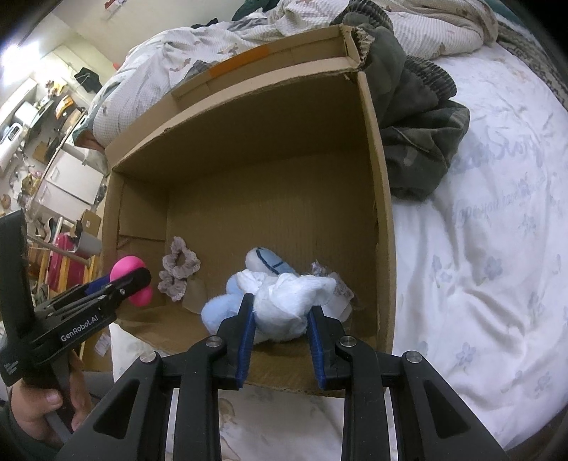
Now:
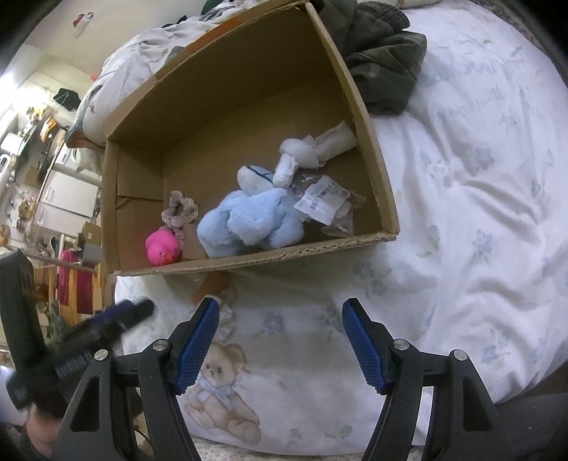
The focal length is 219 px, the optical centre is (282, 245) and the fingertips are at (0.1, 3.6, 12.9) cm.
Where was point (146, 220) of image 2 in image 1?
[147, 263]
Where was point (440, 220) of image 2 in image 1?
[432, 337]
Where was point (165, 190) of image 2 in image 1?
[169, 232]
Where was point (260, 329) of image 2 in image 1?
[251, 394]
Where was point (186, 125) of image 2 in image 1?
[197, 170]
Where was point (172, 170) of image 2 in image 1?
[177, 212]
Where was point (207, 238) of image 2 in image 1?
[212, 329]
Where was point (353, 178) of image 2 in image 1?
[360, 278]
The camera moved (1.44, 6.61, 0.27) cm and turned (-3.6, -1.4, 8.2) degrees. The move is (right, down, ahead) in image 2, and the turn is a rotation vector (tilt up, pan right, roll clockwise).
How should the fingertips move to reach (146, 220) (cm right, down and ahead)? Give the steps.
Same point in image 1: (147, 263)
Lens distortion: too large to triangulate
Depth by eye ≈ 25.6 cm
Right of the camera ≈ -18.6 cm
Down from the camera ≈ -3.5 cm
Offset = (right, down, depth) - fingertips = (-18.6, -3.5, 25.6) - (0.1, 3.6, 12.9) = (-18.7, -7.1, 12.7) cm
Between the fingers? no
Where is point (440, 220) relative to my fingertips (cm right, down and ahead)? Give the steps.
Same point in image 1: (432, 337)
Lens distortion: too large to triangulate
Depth by eye ≈ 13.4 cm
Right of the camera ≈ 12.0 cm
Down from the camera ≈ -1.9 cm
Offset = (right, down, depth) - fingertips = (12.0, -1.9, 13.4) - (0.1, 3.6, 12.9) = (11.9, -5.5, 0.5) cm
Between the fingers? no
